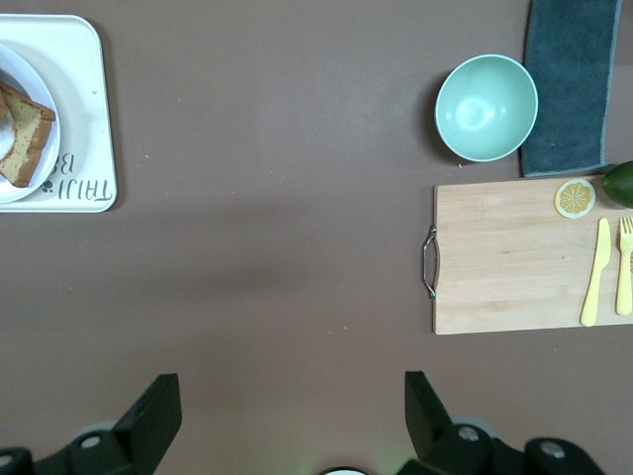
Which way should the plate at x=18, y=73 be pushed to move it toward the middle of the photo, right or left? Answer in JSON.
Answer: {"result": "right"}
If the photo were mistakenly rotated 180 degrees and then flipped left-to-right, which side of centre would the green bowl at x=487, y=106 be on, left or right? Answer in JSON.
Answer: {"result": "right"}
